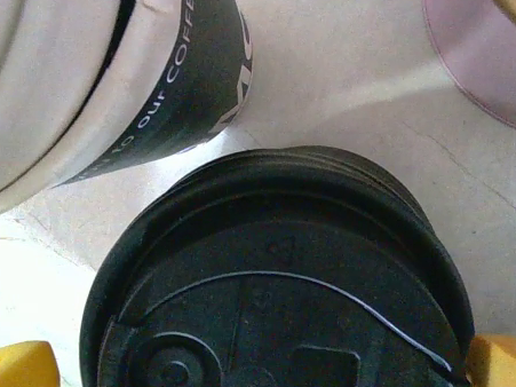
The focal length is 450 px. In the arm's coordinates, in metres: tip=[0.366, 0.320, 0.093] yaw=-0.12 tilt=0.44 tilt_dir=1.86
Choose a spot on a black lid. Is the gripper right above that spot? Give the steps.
Black lid: at (276, 322)
Going straight down, the gripper lands at: (259, 364)
Error right in the image ≈ 0.005 m
Error up in the image ≈ 0.012 m
Image right, in the arm's axes = (cos(yaw), sin(yaw)) = (cos(-0.12), sin(-0.12)) = (0.993, -0.120)
Image up, in the arm's axes = (-sin(yaw), cos(yaw)) = (0.120, 0.993)
Move = error right * image right + error up * image up = 0.005 * (0.993, -0.120) + 0.012 * (0.120, 0.993) = (0.006, 0.011) m
Goal = tip + move = (0.366, 0.320) + (0.006, 0.011) = (0.372, 0.331) m
Distance to move = sqrt(0.006^2 + 0.011^2) = 0.013 m
Lined up (within 0.02 m)? 0.013 < 0.02, so yes
